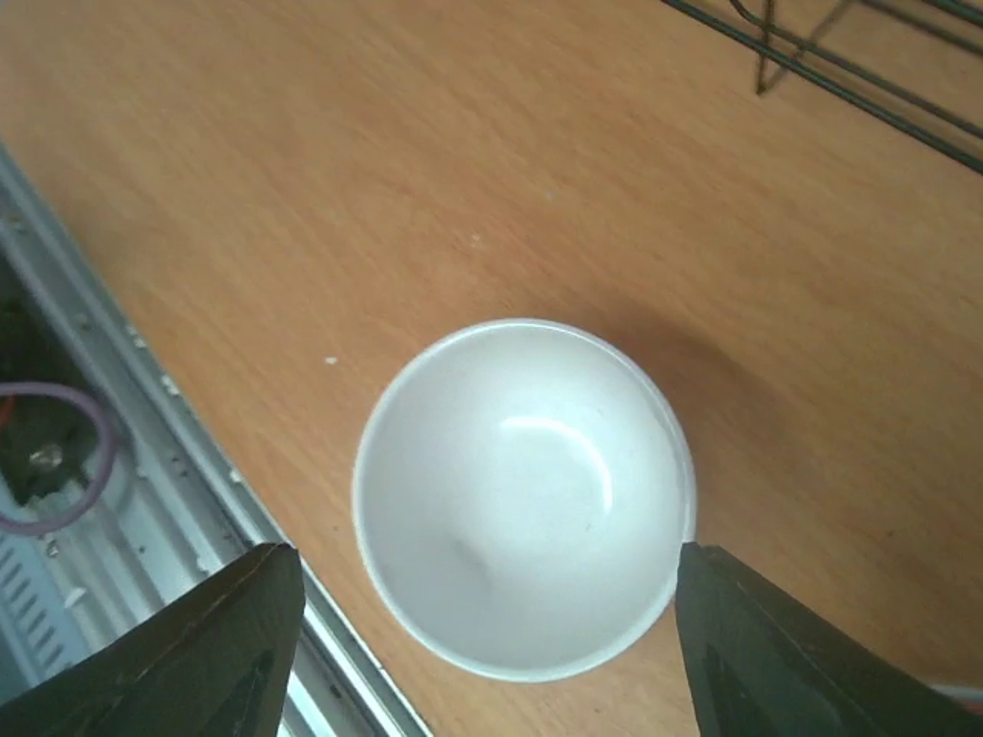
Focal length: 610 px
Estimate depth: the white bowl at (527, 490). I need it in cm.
24.1 cm
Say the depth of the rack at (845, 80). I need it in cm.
24.0 cm
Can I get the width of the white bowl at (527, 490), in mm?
115 mm
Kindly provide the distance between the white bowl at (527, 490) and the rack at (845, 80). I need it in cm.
20.8 cm
